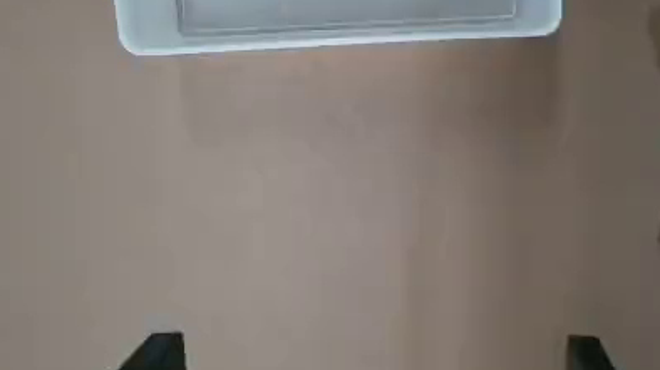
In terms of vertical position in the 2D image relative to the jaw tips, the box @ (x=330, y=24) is further up.
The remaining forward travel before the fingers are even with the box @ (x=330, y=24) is 0.430 meters.
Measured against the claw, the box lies left.
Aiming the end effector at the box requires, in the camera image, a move up.
